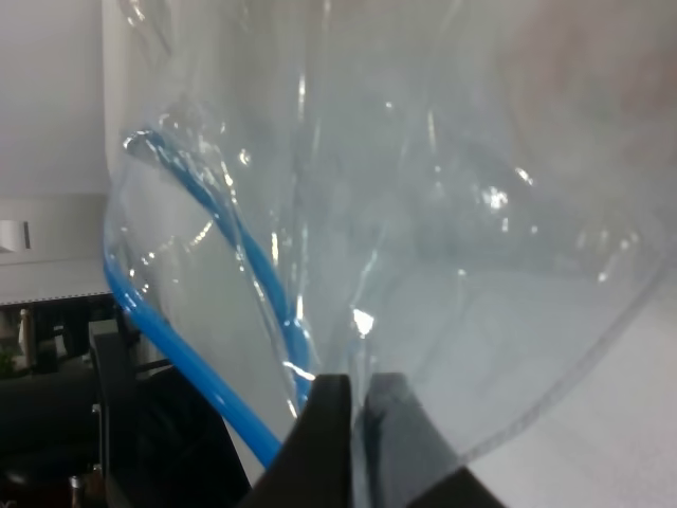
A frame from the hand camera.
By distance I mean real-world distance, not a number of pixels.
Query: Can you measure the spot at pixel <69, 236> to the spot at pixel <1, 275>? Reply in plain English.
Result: About 21 centimeters apart.
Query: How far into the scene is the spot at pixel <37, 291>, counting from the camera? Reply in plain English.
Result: 161 centimeters, roughly.
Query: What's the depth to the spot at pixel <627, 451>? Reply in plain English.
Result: The depth is 9 centimeters.
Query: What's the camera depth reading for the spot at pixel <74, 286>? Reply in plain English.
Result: The spot at pixel <74, 286> sits about 163 centimeters away.
